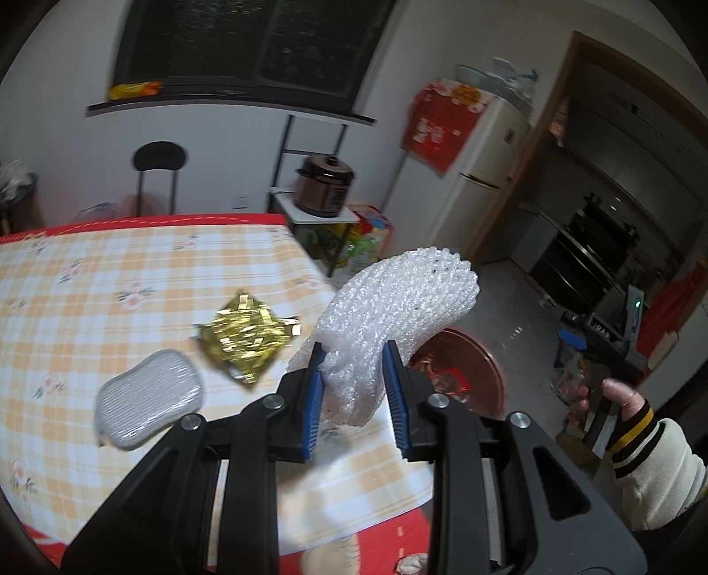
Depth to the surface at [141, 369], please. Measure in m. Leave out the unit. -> 0.250
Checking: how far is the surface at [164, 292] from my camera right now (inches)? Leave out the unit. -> 14.5
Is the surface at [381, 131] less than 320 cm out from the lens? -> Yes
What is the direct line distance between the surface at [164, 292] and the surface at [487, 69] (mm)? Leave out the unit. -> 1809
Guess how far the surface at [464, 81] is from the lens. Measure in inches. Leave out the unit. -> 46.4
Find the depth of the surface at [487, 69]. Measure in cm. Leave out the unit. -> 107.5
